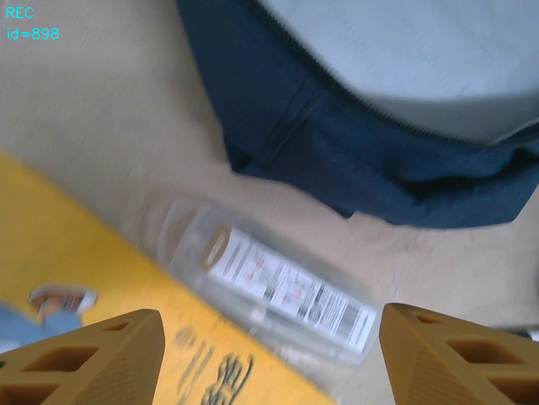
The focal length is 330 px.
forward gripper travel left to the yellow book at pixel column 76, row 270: 3.7 cm
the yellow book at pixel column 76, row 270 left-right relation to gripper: Left
